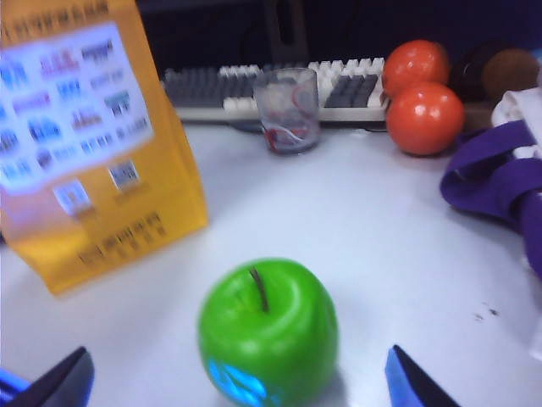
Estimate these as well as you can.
In the picture, if the green apple slid a little to the left, would the sideways gap between the green apple and the brown fruit at pixel x=511, y=72 widen? Return JSON. -> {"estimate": "yes"}
To list the green apple after the brown fruit at pixel x=511, y=72 when naming things across the image from one edge to the other, which edge, right or left, do you begin at? Return JSON. -> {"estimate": "right"}
